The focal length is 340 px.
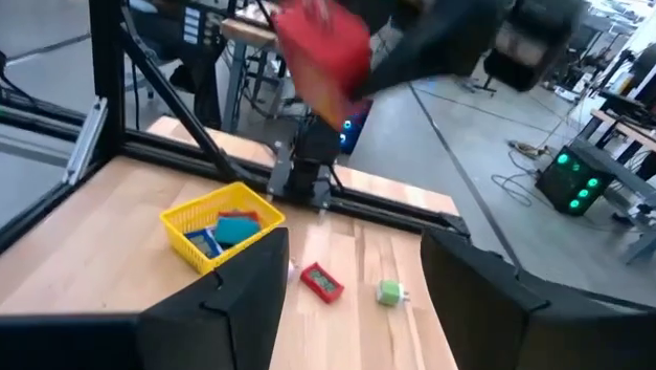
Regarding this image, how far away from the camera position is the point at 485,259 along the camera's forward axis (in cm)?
8.0

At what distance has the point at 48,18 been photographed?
301.6 centimetres

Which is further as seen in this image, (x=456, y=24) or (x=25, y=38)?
(x=25, y=38)

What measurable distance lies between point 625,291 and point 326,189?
276.0cm

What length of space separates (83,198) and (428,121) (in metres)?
3.955

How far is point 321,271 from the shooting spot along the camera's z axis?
1.757 ft

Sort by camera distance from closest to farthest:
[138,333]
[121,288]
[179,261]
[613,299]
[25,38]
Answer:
[138,333] < [121,288] < [179,261] < [613,299] < [25,38]

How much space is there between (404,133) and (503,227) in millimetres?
1367

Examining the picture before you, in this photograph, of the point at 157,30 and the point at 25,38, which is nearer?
the point at 157,30

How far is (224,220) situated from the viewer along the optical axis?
20.31 inches

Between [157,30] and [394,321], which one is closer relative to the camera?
[394,321]

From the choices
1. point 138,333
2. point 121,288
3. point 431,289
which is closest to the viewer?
point 138,333

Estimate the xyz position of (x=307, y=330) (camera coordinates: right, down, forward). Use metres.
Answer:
(-0.028, 0.197, 0.460)

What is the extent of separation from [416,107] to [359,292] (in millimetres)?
4129

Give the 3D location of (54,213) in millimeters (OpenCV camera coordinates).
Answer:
(-397, 41, 489)

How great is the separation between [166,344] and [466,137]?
4289 mm

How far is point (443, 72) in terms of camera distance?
21.1 centimetres

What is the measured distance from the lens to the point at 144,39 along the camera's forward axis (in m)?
2.020

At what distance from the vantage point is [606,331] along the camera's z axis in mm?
44

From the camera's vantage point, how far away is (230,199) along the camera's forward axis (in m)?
0.574

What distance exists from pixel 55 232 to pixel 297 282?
34.5 cm

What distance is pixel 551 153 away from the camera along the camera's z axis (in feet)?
13.734

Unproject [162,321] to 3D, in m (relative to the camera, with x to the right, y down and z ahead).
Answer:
(-0.020, 0.016, 0.040)
